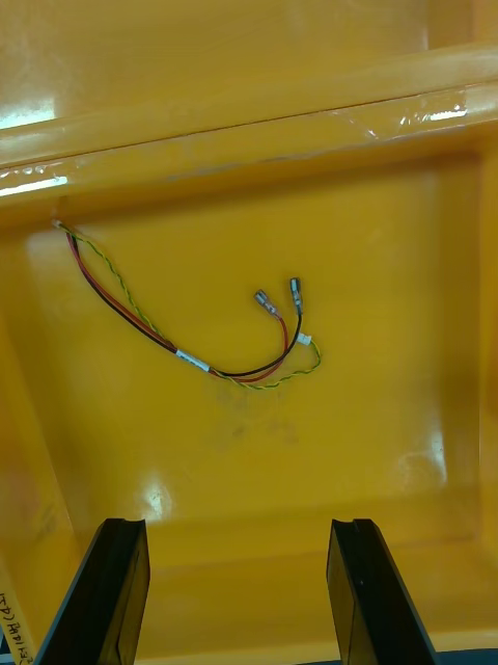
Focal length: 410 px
Camera distance of the spot at (x=97, y=327)?
Options: 51.3 cm | 6.8 cm | 13.4 cm | 26.2 cm
26.2 cm
What is the distance between the camera and the spot at (x=110, y=498)?
Options: 29.6 cm | 18.9 cm | 46.4 cm | 12.1 cm
29.6 cm
Would the spot at (x=154, y=409) be more than 60 cm from the camera in this shot?
Options: No | Yes
No
Camera-wise, the spot at (x=432, y=143) or the spot at (x=201, y=342), which is closer?
Options: the spot at (x=432, y=143) | the spot at (x=201, y=342)
the spot at (x=432, y=143)
Between the spot at (x=432, y=143) and the spot at (x=97, y=327), what's the distance?
Options: 13.1 cm | 21.1 cm
21.1 cm
i need the depth for the spot at (x=142, y=246)
Options: 45.2 cm | 24.7 cm
24.7 cm
Compute the norm of the vector from the spot at (x=142, y=246) to the spot at (x=154, y=409).
Options: 1.2 cm | 5.1 cm | 2.4 cm | 10.8 cm
10.8 cm
Is the spot at (x=176, y=273) more than 36 cm from where the picture was taken?
Options: Yes | No
No
